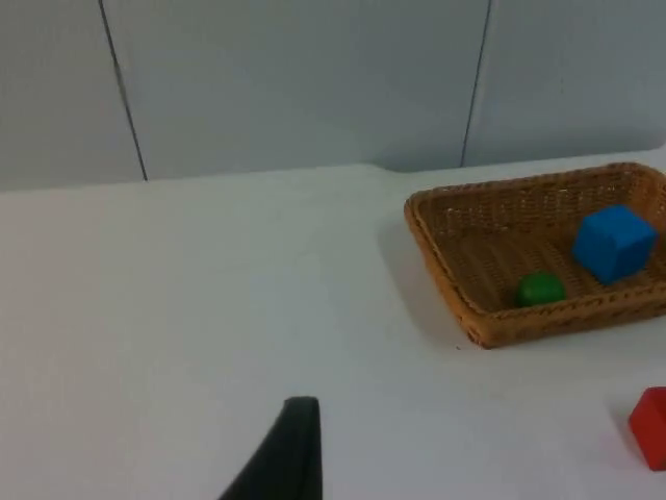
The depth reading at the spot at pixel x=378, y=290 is six hundred forty-two millimetres.
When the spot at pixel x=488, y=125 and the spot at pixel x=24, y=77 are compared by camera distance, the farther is the spot at pixel x=488, y=125.
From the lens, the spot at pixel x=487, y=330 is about five hundred forty-nine millimetres away.
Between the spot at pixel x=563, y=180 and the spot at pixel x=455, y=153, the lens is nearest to the spot at pixel x=563, y=180.
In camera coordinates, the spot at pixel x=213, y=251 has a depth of six hundred seventy-eight millimetres.
